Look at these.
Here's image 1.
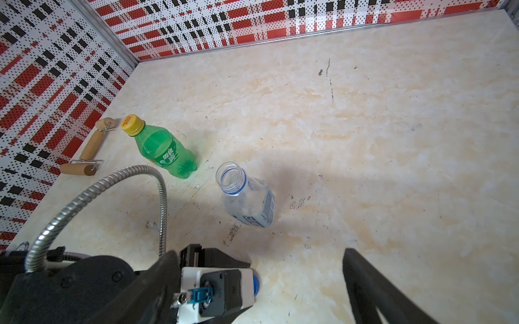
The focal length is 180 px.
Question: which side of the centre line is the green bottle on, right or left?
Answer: Left

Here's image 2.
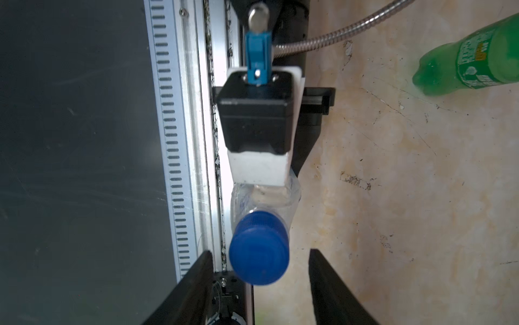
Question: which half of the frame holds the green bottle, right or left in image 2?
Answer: Right

